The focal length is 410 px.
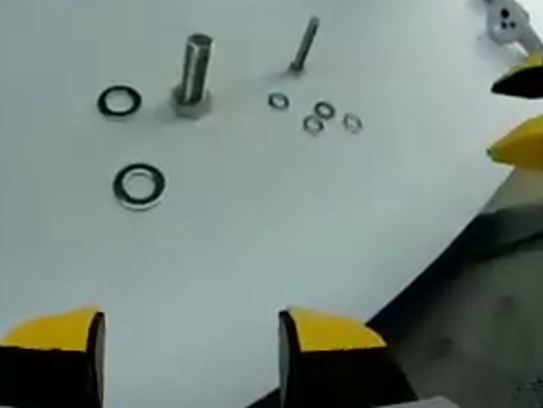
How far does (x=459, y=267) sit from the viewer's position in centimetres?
31.8

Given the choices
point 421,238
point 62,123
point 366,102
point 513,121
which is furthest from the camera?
point 513,121

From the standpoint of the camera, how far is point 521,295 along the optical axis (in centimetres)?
26.5

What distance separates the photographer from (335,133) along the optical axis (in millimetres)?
343

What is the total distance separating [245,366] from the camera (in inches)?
9.26

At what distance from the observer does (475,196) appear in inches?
13.96

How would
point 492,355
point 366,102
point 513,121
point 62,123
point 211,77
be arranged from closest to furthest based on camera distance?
1. point 492,355
2. point 62,123
3. point 211,77
4. point 366,102
5. point 513,121

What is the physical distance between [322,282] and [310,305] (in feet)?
0.062

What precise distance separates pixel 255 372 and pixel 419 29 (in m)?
0.456

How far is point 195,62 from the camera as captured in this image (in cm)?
26.8

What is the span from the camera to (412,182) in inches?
13.39

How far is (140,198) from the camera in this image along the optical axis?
0.876ft

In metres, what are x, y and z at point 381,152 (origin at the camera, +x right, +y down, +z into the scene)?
(0.098, -0.042, 0.347)

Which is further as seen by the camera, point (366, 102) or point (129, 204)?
point (366, 102)

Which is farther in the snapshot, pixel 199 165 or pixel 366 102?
pixel 366 102

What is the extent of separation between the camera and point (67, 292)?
0.223 metres

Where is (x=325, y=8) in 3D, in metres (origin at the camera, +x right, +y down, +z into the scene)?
(0.073, -0.227, 0.442)

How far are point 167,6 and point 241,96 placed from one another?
14.2 cm

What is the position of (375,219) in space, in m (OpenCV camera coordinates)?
(0.082, 0.014, 0.311)

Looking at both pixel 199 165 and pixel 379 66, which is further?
pixel 379 66

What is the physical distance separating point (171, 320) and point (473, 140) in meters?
0.344

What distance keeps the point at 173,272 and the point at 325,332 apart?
16.9 cm

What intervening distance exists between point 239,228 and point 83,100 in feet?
0.530
